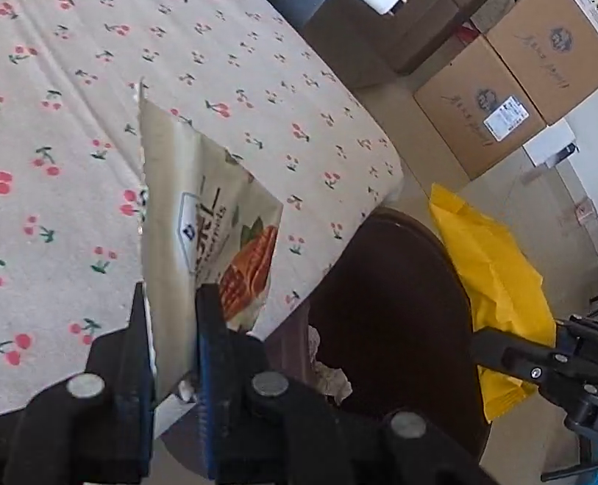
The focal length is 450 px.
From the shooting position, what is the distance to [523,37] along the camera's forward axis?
3.529 feet

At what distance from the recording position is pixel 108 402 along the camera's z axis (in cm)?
7.1

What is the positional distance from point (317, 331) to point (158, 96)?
382mm

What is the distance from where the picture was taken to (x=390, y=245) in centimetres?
43.0

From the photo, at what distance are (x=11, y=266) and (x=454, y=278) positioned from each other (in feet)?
1.294

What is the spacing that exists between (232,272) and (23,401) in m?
0.090

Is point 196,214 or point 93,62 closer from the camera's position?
point 196,214

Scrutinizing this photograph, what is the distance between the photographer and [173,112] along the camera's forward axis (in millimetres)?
249

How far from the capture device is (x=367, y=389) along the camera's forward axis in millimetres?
525

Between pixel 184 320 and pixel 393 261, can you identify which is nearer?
pixel 184 320

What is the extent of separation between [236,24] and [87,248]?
0.252 m

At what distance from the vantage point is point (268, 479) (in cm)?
7.1

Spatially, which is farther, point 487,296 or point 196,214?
point 487,296

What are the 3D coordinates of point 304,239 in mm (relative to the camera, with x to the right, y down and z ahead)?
(3, -1, 266)

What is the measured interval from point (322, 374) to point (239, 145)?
1.149ft

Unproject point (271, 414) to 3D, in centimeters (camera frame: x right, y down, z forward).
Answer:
(-0.4, 3.0, 7.7)

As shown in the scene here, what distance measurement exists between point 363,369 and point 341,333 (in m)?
0.052

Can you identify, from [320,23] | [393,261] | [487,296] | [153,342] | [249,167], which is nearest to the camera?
[153,342]

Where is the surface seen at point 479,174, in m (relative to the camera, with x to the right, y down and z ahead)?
(0.565, -0.187, 1.311)

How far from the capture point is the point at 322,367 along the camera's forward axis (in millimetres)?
550

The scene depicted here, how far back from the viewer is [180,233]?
0.347 ft

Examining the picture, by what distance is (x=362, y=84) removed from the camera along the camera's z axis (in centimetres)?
97.1

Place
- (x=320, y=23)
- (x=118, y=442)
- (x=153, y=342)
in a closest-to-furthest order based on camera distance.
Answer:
(x=118, y=442) → (x=153, y=342) → (x=320, y=23)
